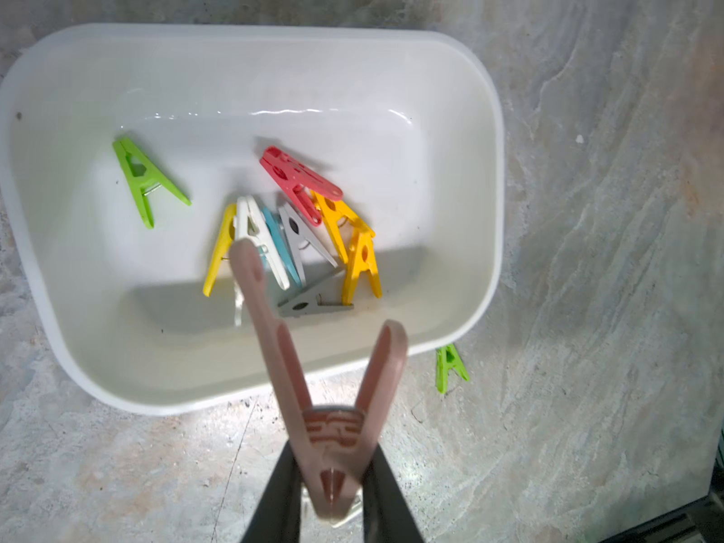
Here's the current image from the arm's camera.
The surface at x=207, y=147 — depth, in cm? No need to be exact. 19 centimetres
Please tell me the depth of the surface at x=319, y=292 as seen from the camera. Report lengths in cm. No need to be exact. 23 centimetres
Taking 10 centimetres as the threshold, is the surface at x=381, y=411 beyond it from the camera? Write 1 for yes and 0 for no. 0
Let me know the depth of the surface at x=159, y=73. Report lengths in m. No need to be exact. 0.14 metres
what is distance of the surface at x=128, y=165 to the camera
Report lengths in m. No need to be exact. 0.17 metres
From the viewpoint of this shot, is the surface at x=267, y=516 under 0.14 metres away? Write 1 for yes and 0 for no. 1
